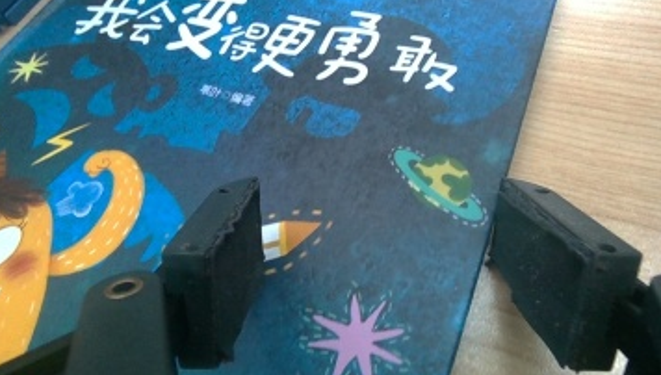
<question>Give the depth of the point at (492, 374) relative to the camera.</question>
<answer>roughly 0.095 m</answer>
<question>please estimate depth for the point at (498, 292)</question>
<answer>roughly 0.098 m</answer>
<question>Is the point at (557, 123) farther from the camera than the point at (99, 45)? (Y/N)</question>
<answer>N</answer>
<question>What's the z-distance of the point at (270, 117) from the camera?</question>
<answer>roughly 0.120 m</answer>
